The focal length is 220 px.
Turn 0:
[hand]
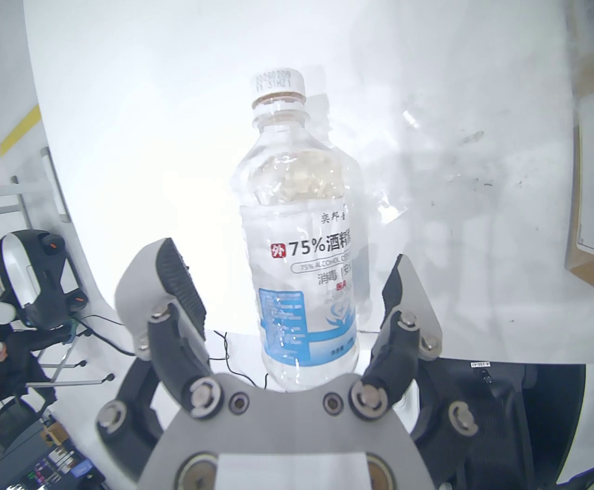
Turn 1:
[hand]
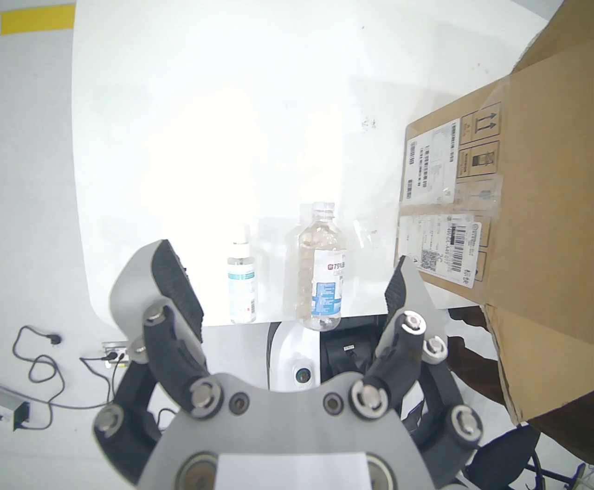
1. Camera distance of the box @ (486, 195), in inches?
About 8.9 in.
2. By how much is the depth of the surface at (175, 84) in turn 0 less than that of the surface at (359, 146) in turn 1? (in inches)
6.4 in.
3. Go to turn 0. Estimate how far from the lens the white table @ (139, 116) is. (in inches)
About 7.6 in.
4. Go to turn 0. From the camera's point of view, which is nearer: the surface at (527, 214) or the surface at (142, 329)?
The surface at (142, 329).
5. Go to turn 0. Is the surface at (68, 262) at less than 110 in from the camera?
Yes.
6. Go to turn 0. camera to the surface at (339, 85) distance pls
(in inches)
About 5.2 in.
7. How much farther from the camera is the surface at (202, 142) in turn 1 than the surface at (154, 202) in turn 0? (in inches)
3.0 in.
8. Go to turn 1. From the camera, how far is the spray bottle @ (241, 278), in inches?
About 11.8 in.
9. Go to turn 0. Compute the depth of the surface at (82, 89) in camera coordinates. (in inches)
About 8.3 in.
